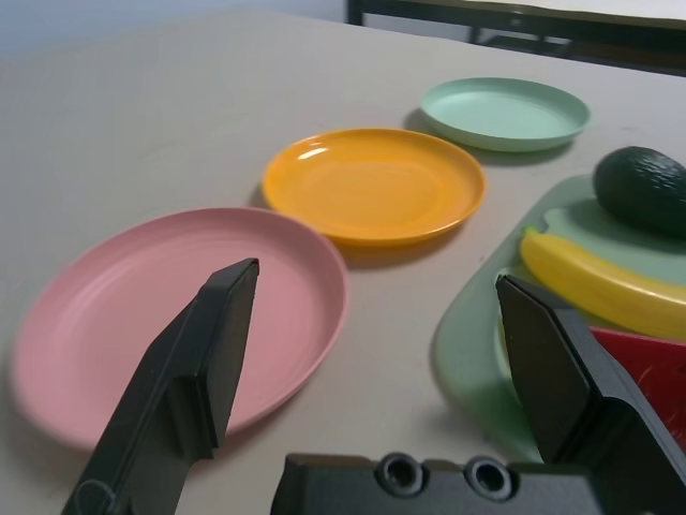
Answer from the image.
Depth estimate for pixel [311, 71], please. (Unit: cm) 62.9
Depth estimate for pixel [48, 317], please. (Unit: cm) 24.9
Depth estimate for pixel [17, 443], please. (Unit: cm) 21.8
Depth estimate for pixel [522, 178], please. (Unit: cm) 39.8
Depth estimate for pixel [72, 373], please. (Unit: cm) 23.4
